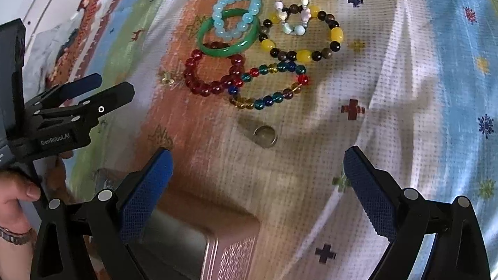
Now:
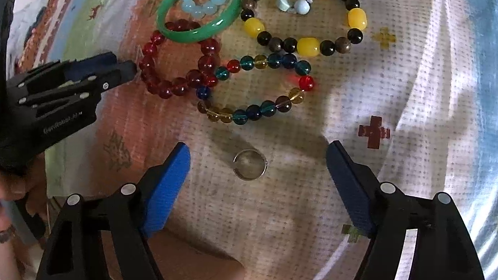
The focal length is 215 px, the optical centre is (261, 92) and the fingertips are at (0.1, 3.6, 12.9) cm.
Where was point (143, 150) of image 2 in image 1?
[184, 136]
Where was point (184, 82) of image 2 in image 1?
[219, 84]
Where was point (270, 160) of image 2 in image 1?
[279, 133]
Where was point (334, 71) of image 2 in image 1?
[322, 70]
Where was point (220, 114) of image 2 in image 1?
[245, 103]
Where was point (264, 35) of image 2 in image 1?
[274, 50]
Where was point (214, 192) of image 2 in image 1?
[239, 159]
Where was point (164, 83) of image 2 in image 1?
[203, 85]
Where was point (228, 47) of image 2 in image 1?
[250, 60]
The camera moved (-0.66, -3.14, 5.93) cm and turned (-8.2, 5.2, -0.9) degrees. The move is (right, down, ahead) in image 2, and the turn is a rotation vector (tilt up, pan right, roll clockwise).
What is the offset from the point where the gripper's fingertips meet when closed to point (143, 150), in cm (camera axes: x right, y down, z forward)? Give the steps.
In image 1: (184, 136)
Lens distortion: too large to triangulate
Depth by eye: about 14.5 cm
Right of the camera: about -9.2 cm
Down from the camera: about 4.6 cm
Offset = (right, down, depth) - fingertips = (-9.2, 4.6, 14.5) - (0.1, 3.6, 12.9) = (-9.3, 1.0, 1.6) cm
Would closing now pinch that exact spot? no
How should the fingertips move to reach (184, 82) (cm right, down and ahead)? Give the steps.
In image 1: (219, 84)
Lens distortion: small
Without the rotation = (219, 84) rotated by (8.2, -5.2, 0.9) degrees = (198, 51)
Disparity in y = 51 - 82 = -31 px
Pixels from centre = 51 - 92 = -41 px
Depth = (focal length * move down - pixels from centre * move ahead) / disparity = (215 * (-3.14) - (-41) * 5.93) / (-31) = (-675.1 - (-243.13)) / (-31) = -431.97 / (-31) = 13.9 cm
Right of the camera: about -5.3 cm
Down from the camera: about -0.7 cm
Offset = (right, down, depth) - fingertips = (-5.3, -0.7, 13.9) - (0.1, 3.6, 12.9) = (-5.4, -4.3, 1.0) cm
Would closing now pinch that exact spot? no
